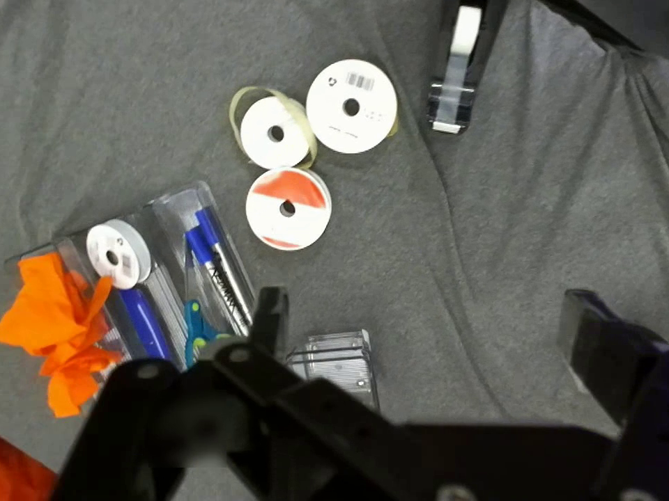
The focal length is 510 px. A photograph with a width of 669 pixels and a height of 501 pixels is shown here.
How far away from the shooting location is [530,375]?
650 mm

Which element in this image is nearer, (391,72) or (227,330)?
(391,72)

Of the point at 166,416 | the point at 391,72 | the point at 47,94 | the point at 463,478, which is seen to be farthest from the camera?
the point at 47,94

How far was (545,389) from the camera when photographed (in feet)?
2.138

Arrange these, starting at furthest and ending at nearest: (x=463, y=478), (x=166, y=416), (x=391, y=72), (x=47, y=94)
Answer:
1. (x=47, y=94)
2. (x=391, y=72)
3. (x=166, y=416)
4. (x=463, y=478)

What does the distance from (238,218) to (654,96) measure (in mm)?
483

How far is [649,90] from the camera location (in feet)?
1.740

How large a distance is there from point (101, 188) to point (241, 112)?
0.222 m

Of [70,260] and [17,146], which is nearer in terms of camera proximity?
[70,260]

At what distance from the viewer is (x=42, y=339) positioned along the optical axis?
53.8 cm

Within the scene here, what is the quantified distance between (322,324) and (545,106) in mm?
373

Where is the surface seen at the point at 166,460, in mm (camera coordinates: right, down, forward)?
(-35, 44, 107)

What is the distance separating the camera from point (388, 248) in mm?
633

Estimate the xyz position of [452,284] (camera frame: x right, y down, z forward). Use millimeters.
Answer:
(146, 42, 633)

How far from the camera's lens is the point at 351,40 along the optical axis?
579mm

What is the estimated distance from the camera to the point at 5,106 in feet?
2.180

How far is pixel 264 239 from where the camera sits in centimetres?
62.7

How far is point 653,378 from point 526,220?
525 mm

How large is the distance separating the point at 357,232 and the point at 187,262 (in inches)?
8.67

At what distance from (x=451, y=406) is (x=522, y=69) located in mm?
425

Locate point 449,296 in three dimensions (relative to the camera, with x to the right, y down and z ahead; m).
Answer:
(0.144, 0.058, 0.638)

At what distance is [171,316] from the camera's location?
65.0 centimetres
